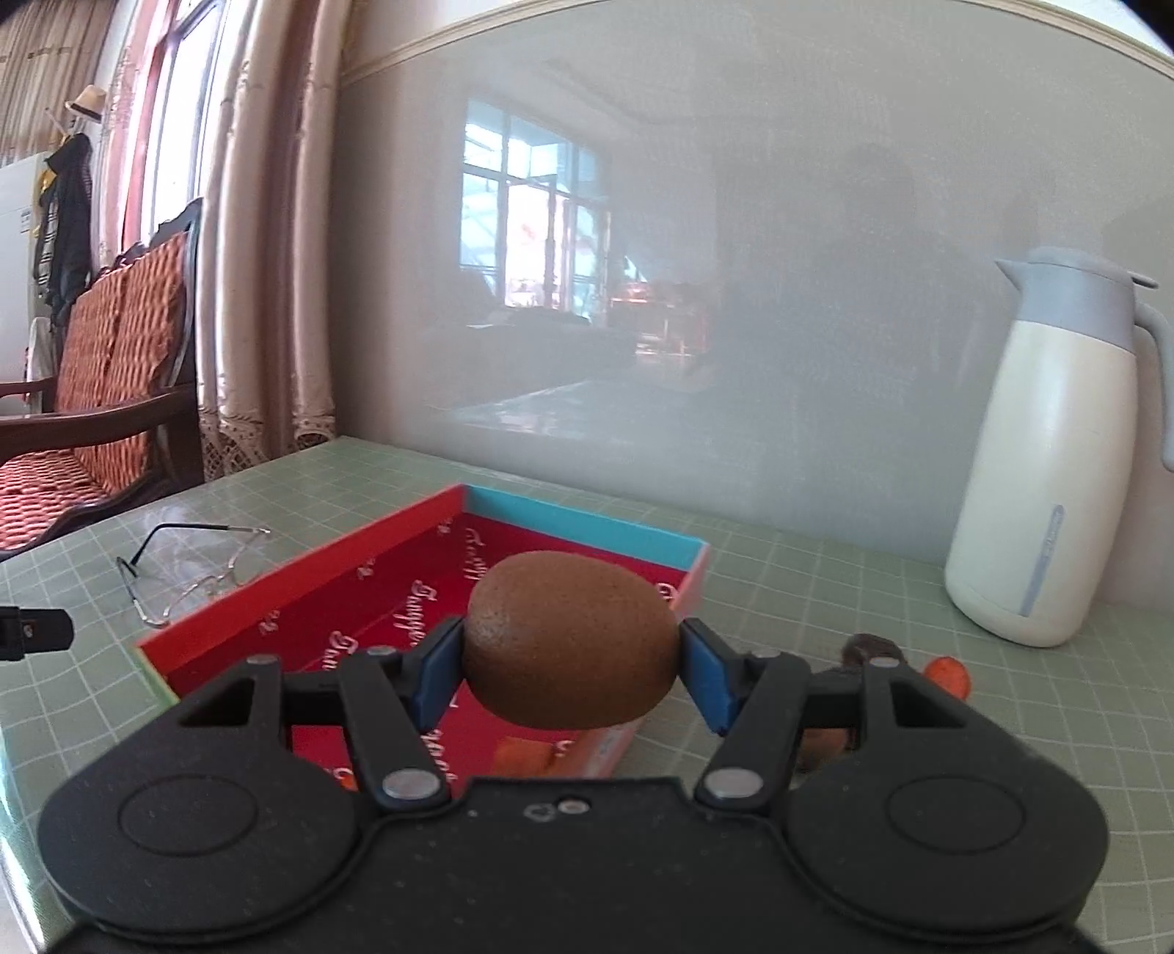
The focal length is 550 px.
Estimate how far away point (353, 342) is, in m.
0.685
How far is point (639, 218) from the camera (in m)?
0.457
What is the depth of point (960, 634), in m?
0.290
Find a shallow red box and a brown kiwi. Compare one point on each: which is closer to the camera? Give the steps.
Shallow red box: at (381, 587), depth ≈ 29.5 cm
Brown kiwi: at (571, 638), depth ≈ 10.8 cm
Depths: 10.8 < 29.5
Closer: brown kiwi
